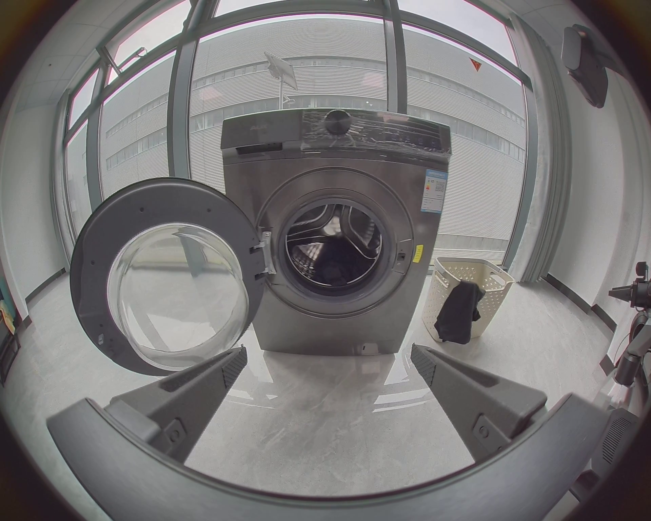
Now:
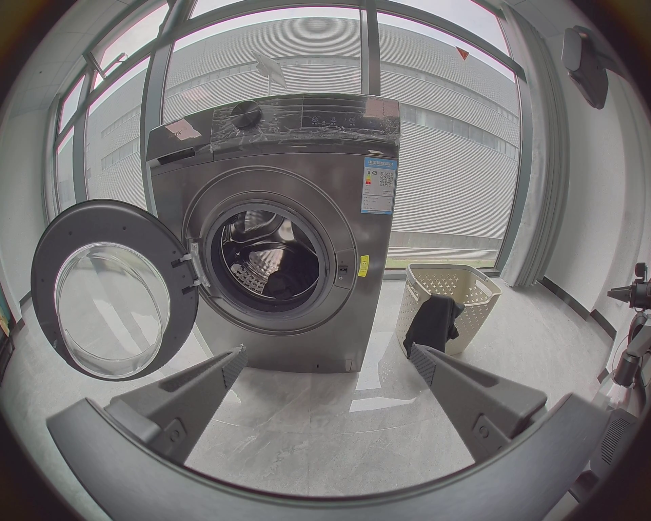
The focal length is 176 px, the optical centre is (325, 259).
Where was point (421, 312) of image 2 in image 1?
[452, 296]
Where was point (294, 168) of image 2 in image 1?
[374, 172]
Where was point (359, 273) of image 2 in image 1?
[414, 259]
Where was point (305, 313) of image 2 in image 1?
[364, 296]
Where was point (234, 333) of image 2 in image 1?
[287, 319]
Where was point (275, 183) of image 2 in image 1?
[357, 183]
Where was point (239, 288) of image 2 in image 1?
[298, 276]
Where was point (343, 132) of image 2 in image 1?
[414, 149]
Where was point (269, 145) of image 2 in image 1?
[356, 151]
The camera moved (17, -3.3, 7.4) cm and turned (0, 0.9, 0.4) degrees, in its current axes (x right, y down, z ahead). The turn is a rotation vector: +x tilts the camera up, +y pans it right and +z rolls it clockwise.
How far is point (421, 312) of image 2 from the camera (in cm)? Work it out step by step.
Same point in image 1: (452, 296)
Lens distortion: too large to triangulate
Depth ≈ 53.3 cm
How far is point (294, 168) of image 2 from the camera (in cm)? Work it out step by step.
Same point in image 1: (374, 172)
Lens distortion: too large to triangulate
Depth ≈ 31.4 cm
